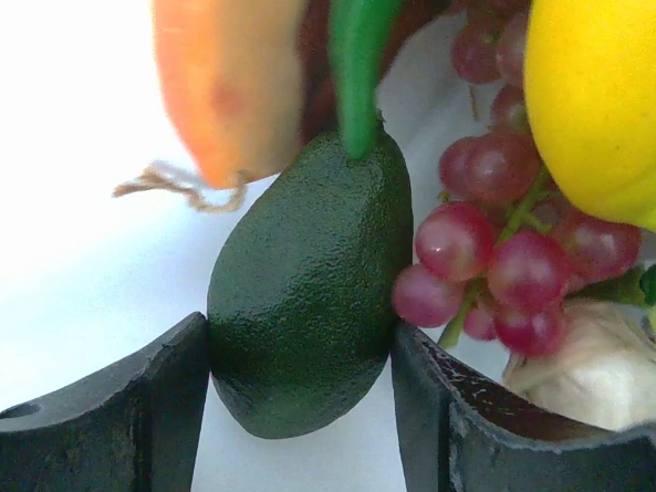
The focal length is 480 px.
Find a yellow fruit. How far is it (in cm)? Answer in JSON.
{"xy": [641, 100], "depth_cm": 6.9}
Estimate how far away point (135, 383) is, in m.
0.090
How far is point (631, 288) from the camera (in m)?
0.121
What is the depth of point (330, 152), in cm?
12.8
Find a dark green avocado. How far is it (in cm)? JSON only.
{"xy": [308, 288], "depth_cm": 12.3}
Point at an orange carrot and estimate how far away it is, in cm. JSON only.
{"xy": [226, 77], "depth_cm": 11.5}
